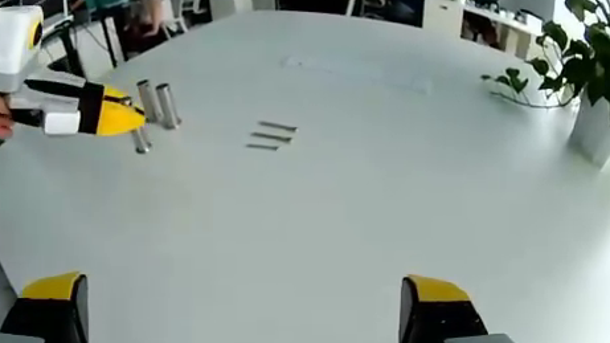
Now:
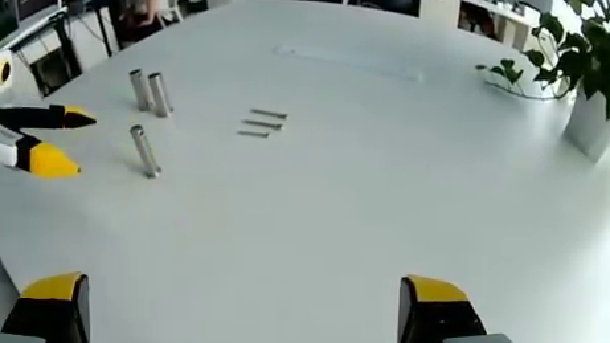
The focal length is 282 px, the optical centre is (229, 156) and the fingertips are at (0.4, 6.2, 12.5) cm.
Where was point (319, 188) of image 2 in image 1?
[328, 201]
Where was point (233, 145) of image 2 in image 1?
[241, 156]
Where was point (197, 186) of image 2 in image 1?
[206, 197]
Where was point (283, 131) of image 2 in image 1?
[292, 144]
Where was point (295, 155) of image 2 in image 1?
[303, 166]
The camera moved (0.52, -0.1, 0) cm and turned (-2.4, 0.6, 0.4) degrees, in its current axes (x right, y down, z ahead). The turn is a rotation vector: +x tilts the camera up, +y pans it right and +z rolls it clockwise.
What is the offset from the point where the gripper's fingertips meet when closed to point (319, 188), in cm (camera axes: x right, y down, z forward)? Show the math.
Match in image 1: (328, 201)
Lens distortion: small
Corrected for the turn = (328, 201) rotated by (2.4, -0.6, -0.4) degrees = (324, 188)
Disparity in x = 324 − 319 = 5 px, too small to triangulate
Depth ≈ 26.1 cm
Right of the camera ≈ 8.7 cm
Down from the camera ≈ 3.1 cm
From the fingertips = (right, down, depth) − fingertips = (8.7, 3.1, 26.1) − (0.4, 6.2, 12.5) = (8.3, -3.1, 13.6) cm
Between the fingers? no
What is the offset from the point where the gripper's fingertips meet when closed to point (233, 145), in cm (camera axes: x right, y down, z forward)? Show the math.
Match in image 1: (241, 156)
Lens distortion: small
Corrected for the turn = (241, 156) rotated by (2.4, -0.6, -0.4) degrees = (238, 144)
Disparity in x = 238 − 233 = 5 px, too small to triangulate
Depth ≈ 32.9 cm
Right of the camera = (x − centre x) × depth ÷ focal length = (233 − 229) × 32.9 ÷ 282 = 0.5 cm
Down from the camera = (y − centre y) × depth ÷ focal length = (145 − 156) × 32.9 ÷ 282 = -1.3 cm
From the fingertips = (right, down, depth) − fingertips = (0.5, -1.3, 32.9) − (0.4, 6.2, 12.5) = (0.1, -7.5, 20.4) cm
Between the fingers? no
